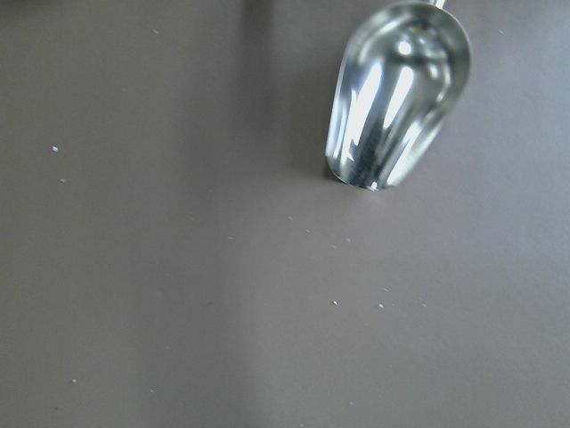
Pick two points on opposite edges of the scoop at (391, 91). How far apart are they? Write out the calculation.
Real size ≈ 9.3 cm
Endpoints: (337, 80), (453, 105)
Apparent size = √((453 − 337)² + (105 − 80)²) = 119 px
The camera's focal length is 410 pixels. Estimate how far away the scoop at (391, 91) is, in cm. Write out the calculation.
Depth = focal length × real size ÷ apparent size = 410 × 9.3 ÷ 119 = 32.0 cm
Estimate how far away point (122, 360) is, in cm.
34.9
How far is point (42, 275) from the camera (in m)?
0.348
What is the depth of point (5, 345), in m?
0.346
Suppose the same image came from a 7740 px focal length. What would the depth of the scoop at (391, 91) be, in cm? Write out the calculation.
Depth = focal length × real size ÷ apparent size = 7740 × 9.3 ÷ 119 = 604.9 cm
